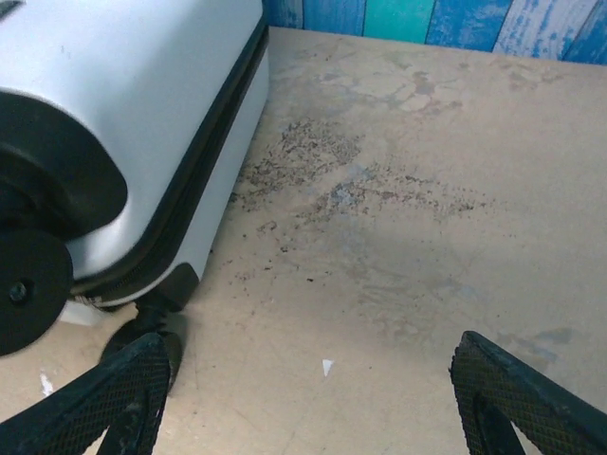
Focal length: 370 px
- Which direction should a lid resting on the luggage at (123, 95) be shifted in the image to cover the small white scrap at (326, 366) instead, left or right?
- right
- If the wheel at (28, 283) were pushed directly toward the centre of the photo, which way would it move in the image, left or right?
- right
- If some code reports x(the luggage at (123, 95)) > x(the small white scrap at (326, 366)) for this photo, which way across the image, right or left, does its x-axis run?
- left
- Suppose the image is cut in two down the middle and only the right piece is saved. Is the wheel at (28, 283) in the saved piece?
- no
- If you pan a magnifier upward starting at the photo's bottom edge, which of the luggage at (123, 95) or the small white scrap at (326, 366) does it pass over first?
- the small white scrap
